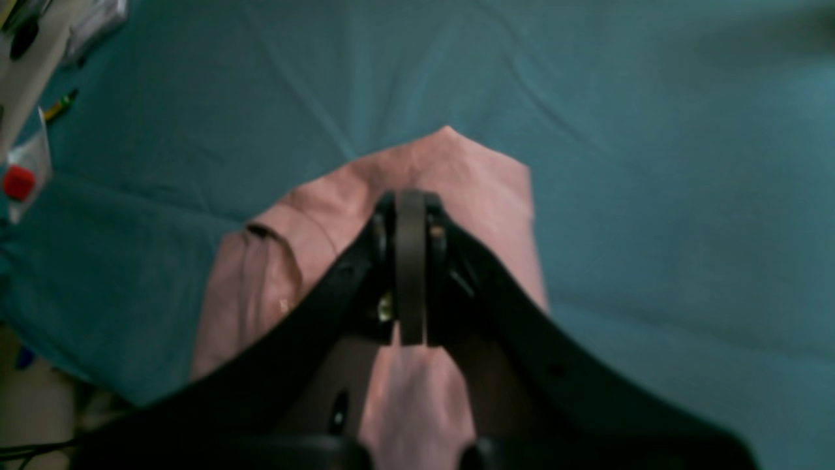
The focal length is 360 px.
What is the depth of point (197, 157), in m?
0.32
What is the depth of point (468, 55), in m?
0.25
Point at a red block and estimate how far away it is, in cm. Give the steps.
Location: (18, 180)
Opposite edges: (10, 198), (25, 168)
Apparent size = sqrt((25 - 10)^2 + (198 - 168)^2) = 34 px
Physical size ≈ 3.8 cm
Depth = focal length * physical size / apparent size = 360 * 3.8 / 34 = 40.2 cm
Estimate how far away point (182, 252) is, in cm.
29.8
